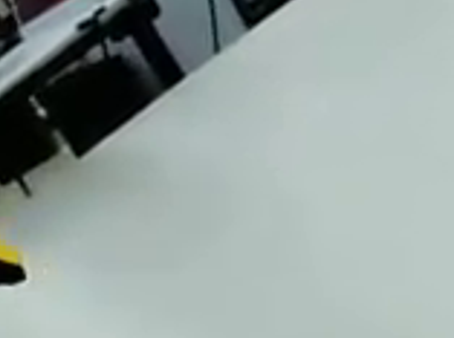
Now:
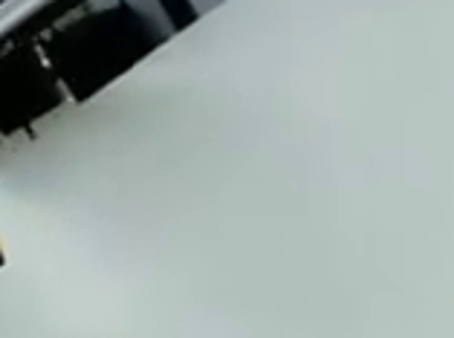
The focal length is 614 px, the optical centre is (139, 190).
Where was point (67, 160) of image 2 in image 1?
[63, 211]
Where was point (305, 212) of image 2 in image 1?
[270, 267]
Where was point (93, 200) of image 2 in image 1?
[82, 257]
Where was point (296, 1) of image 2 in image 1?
[280, 53]
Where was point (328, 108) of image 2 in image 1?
[297, 167]
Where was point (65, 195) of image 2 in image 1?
[55, 251]
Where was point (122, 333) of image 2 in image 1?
out of view
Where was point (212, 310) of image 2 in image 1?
out of view
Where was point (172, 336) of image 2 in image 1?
out of view
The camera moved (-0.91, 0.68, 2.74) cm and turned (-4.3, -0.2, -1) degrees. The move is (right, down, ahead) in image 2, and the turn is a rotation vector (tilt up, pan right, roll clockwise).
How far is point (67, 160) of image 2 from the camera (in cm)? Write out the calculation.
In image 1: (63, 211)
Lens distortion: small
Without the rotation = (63, 211) rotated by (4.3, 0.2, 1) degrees = (65, 164)
Parallax in y = 164 - 160 = 4 px, too small to triangulate
Estimated depth ≈ 47.3 cm
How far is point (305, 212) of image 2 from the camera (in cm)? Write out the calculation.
In image 1: (270, 267)
Lens distortion: small
Without the rotation = (270, 267) rotated by (4.3, 0.2, 1) degrees = (270, 223)
Parallax in x = 270 - 305 = -35 px
Pixels from centre = 270 - 139 = 131 px
Depth = (focal length * move right - pixels from centre * move ahead) / parallax = (614 * (-0.91) - 131 * 2.74) / (-35) = (-558.74 - 358.94) / (-35) = -917.68 / (-35) = 26.2 cm
